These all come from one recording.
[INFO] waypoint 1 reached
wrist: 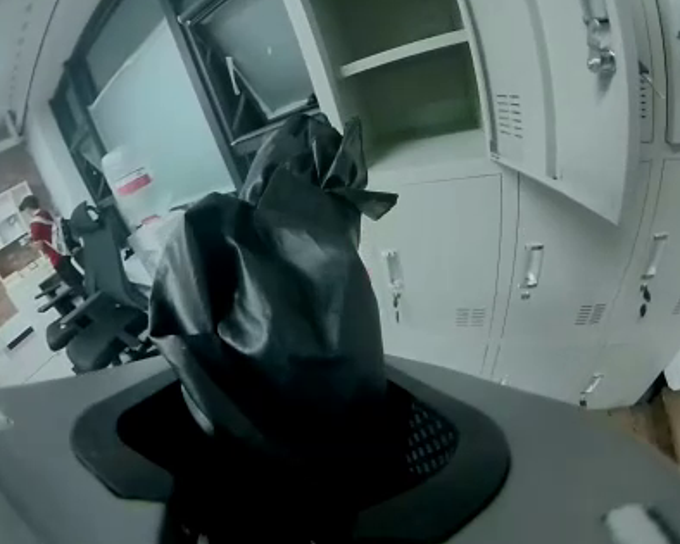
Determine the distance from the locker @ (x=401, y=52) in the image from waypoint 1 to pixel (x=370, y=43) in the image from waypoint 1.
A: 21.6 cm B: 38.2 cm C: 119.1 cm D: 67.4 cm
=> B
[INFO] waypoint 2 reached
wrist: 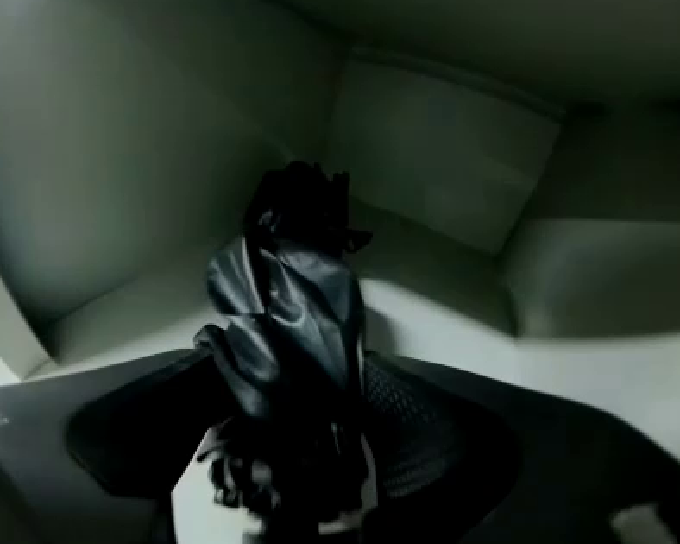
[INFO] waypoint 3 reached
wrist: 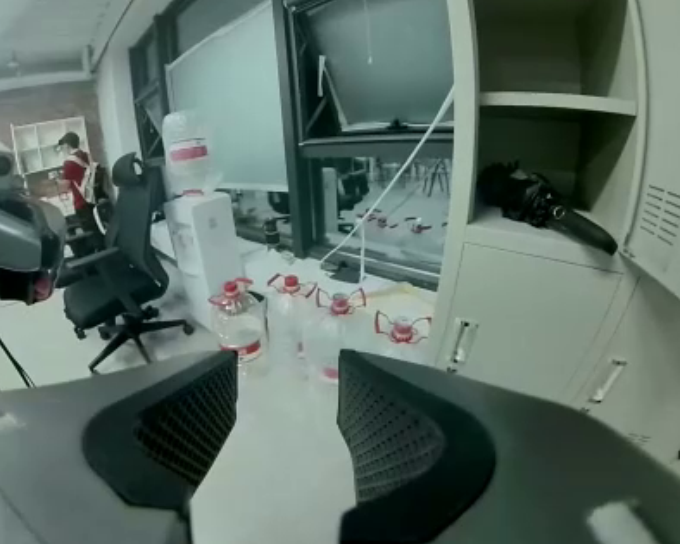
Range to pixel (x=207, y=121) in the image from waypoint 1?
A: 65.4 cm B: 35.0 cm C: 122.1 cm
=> C
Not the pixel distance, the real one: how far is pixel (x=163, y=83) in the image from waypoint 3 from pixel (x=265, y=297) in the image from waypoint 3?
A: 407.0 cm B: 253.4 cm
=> B
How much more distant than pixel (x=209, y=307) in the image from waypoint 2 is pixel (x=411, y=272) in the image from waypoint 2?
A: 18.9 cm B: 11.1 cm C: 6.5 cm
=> B
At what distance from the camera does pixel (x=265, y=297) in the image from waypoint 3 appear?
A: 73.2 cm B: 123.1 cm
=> B
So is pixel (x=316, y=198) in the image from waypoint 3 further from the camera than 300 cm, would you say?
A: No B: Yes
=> A
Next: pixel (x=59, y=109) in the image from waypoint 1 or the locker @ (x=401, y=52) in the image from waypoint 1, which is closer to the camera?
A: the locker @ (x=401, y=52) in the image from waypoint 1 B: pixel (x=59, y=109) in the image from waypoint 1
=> A
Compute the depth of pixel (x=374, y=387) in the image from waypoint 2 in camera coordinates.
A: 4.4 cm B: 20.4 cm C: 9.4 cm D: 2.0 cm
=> C
